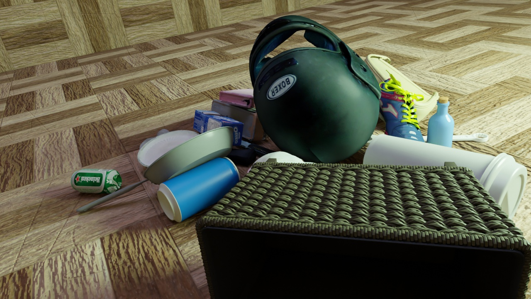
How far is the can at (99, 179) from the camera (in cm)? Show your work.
Endpoints: (70, 181), (121, 182)
Real size: about 11.1 cm
Apparent size = sqrt((121 - 70)^2 + (182 - 181)^2) = 51 px
Focal length: about 380 px
Depth = focal length * real size / apparent size = 380 * 11.1 / 51 = 82.7 cm
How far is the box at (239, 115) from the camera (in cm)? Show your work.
Endpoints: (216, 99), (263, 139)
Real size: about 16.6 cm
Apparent size = sqrt((263 - 216)^2 + (139 - 99)^2) = 62 px
Depth = focal length * real size / apparent size = 380 * 16.6 / 62 = 101.7 cm
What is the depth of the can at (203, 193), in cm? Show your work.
Endpoints: (161, 207), (237, 169)
Real size: about 16.3 cm
Apparent size = sqrt((237 - 161)^2 + (207 - 169)^2) = 85 px
Depth = focal length * real size / apparent size = 380 * 16.3 / 85 = 72.9 cm
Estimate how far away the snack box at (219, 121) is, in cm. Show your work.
Endpoints: (194, 117), (242, 135)
Real size: about 12.9 cm
Apparent size = sqrt((242 - 194)^2 + (135 - 117)^2) = 51 px
Depth = focal length * real size / apparent size = 380 * 12.9 / 51 = 96.1 cm
